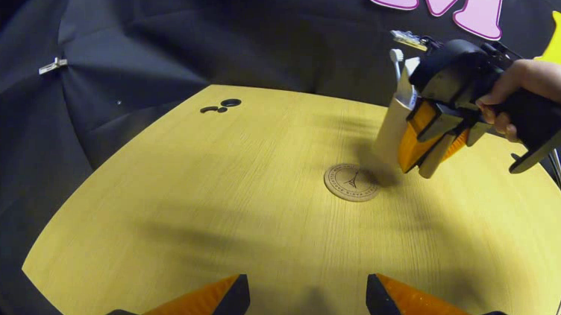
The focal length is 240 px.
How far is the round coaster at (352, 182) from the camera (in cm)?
38.8
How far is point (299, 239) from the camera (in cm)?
27.1
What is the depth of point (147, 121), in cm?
54.7
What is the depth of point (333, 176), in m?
0.371
